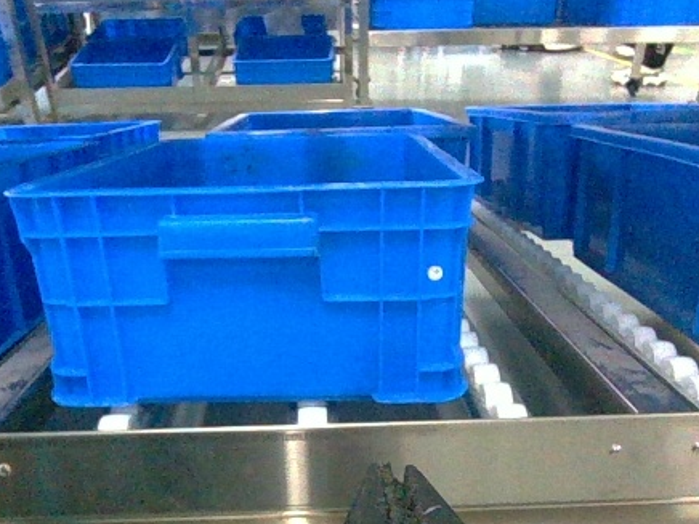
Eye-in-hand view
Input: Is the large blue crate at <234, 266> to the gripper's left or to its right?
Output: left
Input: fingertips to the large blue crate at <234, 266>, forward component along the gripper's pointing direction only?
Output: ~327 millimeters
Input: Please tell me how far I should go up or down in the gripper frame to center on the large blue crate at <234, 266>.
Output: 105 millimeters down
